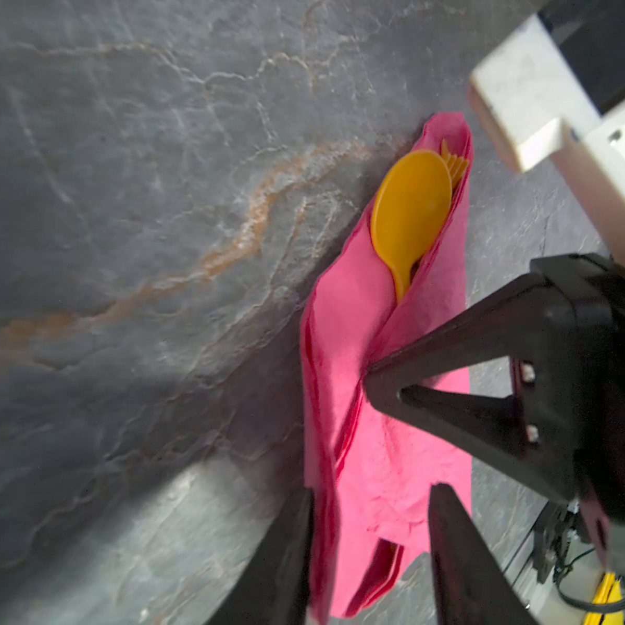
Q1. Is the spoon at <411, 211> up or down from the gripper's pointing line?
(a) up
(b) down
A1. a

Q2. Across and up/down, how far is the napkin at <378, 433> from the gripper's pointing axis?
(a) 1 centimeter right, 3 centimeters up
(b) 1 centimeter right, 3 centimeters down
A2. b

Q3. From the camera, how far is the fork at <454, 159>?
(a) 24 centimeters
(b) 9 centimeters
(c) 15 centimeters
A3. c

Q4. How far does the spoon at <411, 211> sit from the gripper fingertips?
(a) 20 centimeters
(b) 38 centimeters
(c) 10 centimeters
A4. c

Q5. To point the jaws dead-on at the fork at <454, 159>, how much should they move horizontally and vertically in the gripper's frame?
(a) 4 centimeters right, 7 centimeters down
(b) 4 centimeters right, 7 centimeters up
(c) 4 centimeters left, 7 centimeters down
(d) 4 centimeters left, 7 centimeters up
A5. b

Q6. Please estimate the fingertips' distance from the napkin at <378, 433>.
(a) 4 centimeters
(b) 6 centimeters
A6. b

